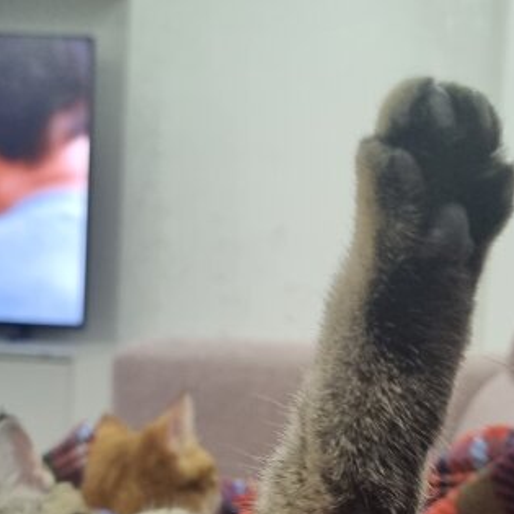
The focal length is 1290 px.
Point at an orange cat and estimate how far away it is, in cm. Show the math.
Location: (150, 465)
Endpoints: (85, 465), (214, 465)
Apparent span = 214 - 85 = 129 px
Physical span ≈ 10.0 cm
Distance from the camera = focal length × physical span / apparent span = 1290 × 10.0 / 129 = 100.0 cm
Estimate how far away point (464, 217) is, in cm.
62.4
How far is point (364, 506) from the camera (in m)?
0.638
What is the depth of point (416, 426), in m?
0.641
